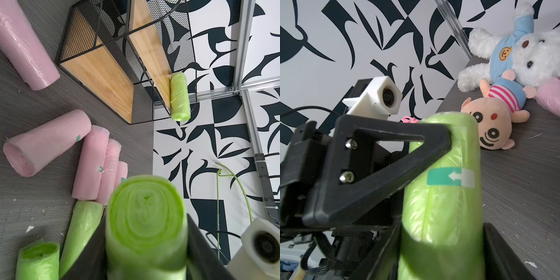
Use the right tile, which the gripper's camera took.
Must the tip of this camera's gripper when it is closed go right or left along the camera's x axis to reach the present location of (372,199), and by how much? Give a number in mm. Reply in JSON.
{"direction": "left", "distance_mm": 43}

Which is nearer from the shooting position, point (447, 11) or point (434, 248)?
point (434, 248)

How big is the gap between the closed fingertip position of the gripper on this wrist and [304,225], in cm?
8.6

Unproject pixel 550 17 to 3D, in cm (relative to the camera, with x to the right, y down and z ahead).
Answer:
(38.9, -34.3, 41.6)

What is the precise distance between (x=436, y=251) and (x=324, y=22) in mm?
667

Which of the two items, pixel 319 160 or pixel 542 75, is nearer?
pixel 319 160

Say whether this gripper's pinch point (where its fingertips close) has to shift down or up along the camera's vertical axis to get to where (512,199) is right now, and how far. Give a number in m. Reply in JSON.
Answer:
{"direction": "down", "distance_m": 0.053}

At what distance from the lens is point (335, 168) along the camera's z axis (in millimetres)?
107

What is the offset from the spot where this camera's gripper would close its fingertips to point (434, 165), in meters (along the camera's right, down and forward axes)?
(-0.007, -0.037, 0.003)

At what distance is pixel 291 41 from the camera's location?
51.9cm

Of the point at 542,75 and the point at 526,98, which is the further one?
the point at 526,98

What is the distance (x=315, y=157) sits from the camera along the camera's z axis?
4.60 inches

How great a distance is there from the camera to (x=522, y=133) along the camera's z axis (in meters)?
0.317

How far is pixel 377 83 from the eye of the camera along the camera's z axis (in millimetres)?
178

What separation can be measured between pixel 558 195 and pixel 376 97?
0.294 metres

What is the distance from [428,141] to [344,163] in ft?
0.181

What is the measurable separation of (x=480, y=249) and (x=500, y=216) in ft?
0.788

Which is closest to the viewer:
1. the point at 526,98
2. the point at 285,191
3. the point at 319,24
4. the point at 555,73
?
the point at 285,191

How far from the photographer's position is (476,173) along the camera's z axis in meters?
0.092

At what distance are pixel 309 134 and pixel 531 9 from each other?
48.2cm

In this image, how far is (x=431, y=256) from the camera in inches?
2.93

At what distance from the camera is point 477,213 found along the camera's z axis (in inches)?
3.24

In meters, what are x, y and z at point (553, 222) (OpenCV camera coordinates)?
(0.202, 0.117, 0.206)

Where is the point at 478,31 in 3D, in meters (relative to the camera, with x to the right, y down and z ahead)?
(0.183, -0.310, 0.462)

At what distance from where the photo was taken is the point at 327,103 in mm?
587

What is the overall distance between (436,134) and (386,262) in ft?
0.222

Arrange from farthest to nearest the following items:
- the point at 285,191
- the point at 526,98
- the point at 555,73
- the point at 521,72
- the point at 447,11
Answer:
the point at 447,11 → the point at 526,98 → the point at 521,72 → the point at 555,73 → the point at 285,191
